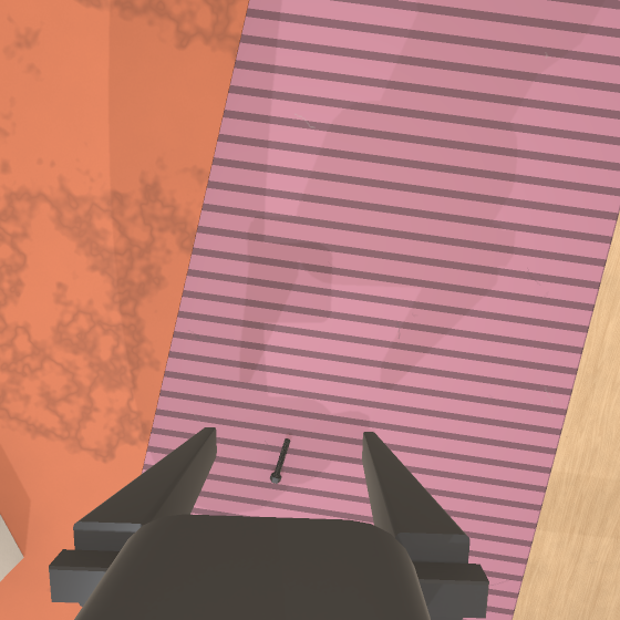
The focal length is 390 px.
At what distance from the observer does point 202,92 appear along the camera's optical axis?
16.2 centimetres

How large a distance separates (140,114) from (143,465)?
0.534 feet

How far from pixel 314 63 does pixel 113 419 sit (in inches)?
7.29

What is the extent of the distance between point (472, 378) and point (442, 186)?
0.286 ft

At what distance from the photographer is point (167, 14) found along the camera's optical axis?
15.8 centimetres

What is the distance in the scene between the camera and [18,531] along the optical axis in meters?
0.199

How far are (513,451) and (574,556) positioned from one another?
41.12 inches

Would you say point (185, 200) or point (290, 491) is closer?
point (185, 200)

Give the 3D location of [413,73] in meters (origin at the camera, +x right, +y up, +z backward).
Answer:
(0.043, 0.097, -0.158)

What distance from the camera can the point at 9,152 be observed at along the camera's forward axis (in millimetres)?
169

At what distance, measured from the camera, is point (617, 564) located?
91.5cm

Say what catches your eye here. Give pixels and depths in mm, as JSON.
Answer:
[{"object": "bolt", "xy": [276, 474], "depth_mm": 185}]

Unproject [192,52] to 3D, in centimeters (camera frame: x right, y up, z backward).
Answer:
(-4.9, 10.7, -16.0)

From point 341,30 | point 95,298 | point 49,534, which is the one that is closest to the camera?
point 341,30

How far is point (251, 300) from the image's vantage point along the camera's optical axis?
17.6cm

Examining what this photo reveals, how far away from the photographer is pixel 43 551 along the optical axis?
7.90 inches

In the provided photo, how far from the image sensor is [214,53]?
16.0cm

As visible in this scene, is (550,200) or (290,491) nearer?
(550,200)
